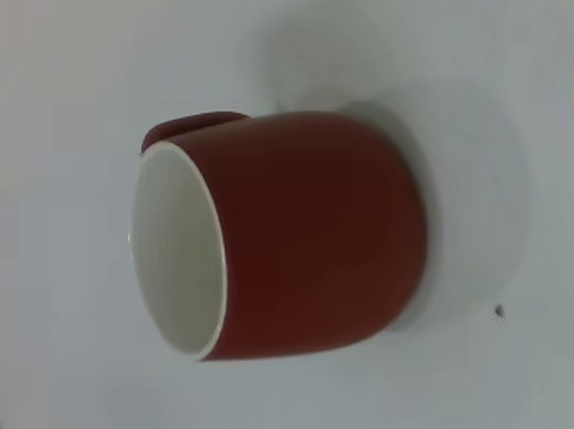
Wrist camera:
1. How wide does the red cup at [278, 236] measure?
roughly 113 mm
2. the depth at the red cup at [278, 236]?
roughly 341 mm
